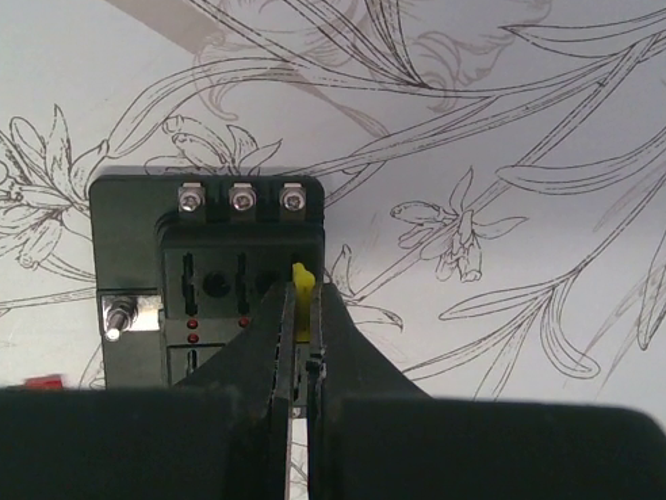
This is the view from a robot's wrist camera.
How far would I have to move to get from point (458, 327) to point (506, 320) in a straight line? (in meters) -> About 0.018 m
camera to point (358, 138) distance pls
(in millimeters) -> About 166 mm
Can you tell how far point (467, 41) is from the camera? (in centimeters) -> About 16.2 cm
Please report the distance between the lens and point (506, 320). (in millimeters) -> About 196 mm
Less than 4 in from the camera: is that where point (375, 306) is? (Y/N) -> N
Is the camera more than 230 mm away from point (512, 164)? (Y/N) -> N
